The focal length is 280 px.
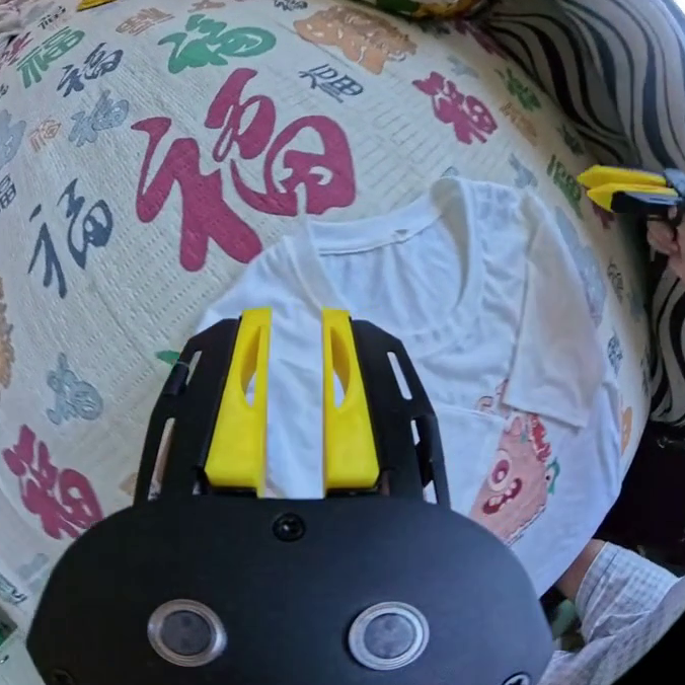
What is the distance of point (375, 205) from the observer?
0.794 feet

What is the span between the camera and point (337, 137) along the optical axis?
235 millimetres

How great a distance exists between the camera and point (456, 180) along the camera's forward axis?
0.27 metres

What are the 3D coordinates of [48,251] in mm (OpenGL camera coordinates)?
(-279, 77, -165)

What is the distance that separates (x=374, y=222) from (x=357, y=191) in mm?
34

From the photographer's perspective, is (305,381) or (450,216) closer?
(305,381)

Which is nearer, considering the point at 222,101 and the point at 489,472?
the point at 222,101

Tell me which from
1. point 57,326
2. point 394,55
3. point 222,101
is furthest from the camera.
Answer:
point 394,55

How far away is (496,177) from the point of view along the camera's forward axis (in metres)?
0.29

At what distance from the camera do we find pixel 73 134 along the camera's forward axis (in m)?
0.16

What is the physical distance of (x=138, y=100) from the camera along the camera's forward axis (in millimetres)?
181

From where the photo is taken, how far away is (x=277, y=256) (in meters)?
0.22

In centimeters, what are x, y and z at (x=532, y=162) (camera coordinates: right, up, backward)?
(29.7, 25.0, -32.2)

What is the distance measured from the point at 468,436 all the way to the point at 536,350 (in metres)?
0.13

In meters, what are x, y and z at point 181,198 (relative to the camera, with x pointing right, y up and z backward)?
(-0.137, 0.123, -0.198)

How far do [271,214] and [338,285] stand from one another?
0.08m

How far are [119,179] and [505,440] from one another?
0.47 m

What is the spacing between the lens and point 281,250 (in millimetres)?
218

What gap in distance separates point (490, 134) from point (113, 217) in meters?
0.47

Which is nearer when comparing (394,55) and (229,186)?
(229,186)

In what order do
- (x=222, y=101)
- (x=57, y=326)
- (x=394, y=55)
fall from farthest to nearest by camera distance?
1. (x=394, y=55)
2. (x=222, y=101)
3. (x=57, y=326)

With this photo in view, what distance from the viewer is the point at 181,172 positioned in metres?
0.20

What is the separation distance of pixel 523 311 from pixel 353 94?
12.19 inches
